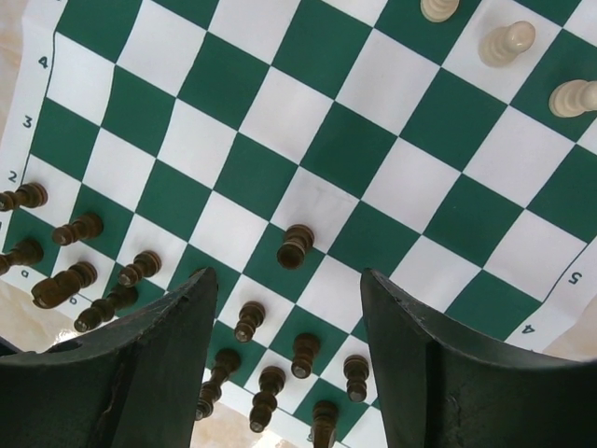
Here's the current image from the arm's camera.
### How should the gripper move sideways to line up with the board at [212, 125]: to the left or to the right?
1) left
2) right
1)

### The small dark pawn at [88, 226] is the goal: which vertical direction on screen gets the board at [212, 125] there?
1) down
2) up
1)

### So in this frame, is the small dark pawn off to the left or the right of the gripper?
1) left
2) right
1)

